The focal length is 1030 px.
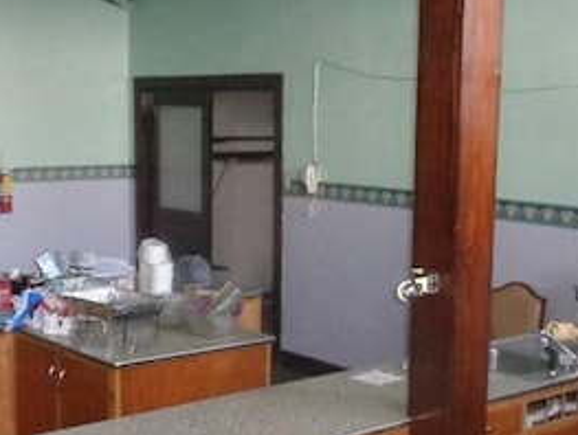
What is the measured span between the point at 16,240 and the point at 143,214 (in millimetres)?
1018

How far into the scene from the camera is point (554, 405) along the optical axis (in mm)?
3994

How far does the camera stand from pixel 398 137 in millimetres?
6210

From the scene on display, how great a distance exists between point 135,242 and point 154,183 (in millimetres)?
535

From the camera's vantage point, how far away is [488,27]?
10.4 feet

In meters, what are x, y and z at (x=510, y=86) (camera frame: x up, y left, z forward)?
(0.69, -1.18, 5.57)

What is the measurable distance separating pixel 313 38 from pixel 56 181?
236 centimetres

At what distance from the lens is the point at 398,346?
629 centimetres

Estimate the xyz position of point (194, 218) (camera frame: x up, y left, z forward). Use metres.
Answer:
(-0.01, 0.71, 7.74)

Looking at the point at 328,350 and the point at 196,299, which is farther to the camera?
the point at 328,350

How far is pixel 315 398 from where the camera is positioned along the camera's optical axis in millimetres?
3627

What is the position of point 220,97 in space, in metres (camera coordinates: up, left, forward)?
(0.85, 0.49, 7.42)

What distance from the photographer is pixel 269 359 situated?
467 cm

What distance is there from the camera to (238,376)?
4.56 metres

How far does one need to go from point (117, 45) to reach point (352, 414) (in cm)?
523

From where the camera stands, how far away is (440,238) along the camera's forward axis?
3.21 meters

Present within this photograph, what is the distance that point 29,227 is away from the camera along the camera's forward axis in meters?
7.66

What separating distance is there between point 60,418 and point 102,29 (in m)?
4.17

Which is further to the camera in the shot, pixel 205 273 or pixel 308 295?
pixel 308 295

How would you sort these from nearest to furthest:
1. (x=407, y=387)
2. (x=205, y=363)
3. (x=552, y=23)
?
1. (x=407, y=387)
2. (x=205, y=363)
3. (x=552, y=23)

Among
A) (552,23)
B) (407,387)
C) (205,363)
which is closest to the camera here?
(407,387)

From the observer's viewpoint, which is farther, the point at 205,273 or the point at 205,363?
the point at 205,273

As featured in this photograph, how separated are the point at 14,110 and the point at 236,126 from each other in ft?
5.25
